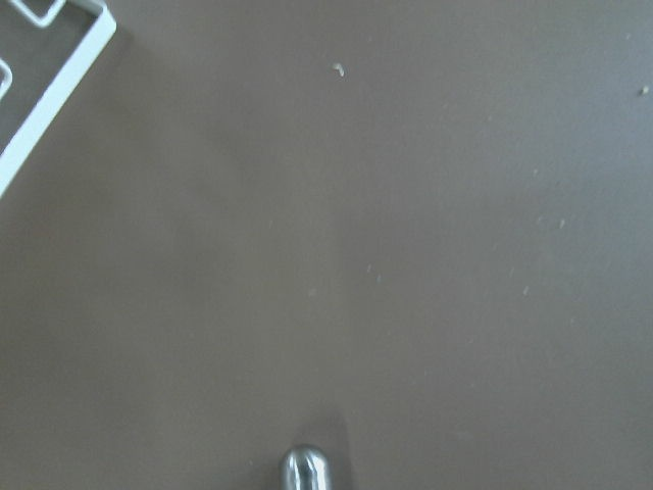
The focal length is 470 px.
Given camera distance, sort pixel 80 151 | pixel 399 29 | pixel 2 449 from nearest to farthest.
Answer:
pixel 2 449 < pixel 80 151 < pixel 399 29

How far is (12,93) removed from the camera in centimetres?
25.9

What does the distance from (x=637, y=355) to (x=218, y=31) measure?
29.0 cm

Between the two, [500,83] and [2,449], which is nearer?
[2,449]

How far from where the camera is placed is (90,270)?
0.246 m

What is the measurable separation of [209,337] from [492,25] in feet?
0.792

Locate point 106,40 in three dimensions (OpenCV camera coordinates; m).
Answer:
(-0.125, -0.118, 0.268)

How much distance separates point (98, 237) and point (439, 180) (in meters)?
0.185

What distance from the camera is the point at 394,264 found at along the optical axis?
9.92 inches

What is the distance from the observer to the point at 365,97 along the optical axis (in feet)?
0.886

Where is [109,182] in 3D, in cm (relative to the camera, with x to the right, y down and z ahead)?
(-11.7, -3.5, 25.5)

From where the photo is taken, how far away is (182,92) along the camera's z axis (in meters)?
0.267

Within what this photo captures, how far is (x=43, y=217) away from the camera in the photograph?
0.250m

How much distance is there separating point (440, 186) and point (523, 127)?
61mm

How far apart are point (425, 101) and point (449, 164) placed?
0.040 metres

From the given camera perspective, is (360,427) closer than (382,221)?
Yes

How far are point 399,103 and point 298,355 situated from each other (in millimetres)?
151

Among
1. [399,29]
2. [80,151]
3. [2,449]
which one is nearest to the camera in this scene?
[2,449]

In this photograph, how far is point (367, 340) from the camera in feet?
0.799

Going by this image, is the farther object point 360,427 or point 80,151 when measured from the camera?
point 80,151

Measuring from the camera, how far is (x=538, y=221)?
0.259 metres

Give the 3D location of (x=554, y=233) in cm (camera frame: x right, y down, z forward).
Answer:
(12.4, -0.8, 25.8)

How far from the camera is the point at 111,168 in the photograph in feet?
0.842
